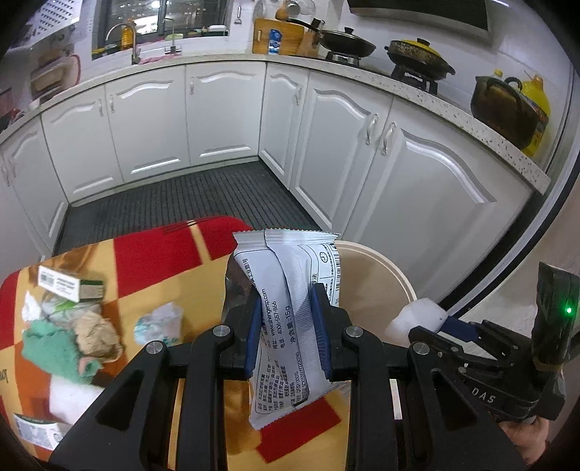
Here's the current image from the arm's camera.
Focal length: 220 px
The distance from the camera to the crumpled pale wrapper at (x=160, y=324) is 18 centimeters.
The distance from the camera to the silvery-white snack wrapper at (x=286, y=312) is 11 centimeters.
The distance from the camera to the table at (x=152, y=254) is 27 centimeters.
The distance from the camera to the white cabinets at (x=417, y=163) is 50 centimeters.
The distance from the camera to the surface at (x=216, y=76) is 94 centimeters.
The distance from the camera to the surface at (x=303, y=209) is 118 centimeters.
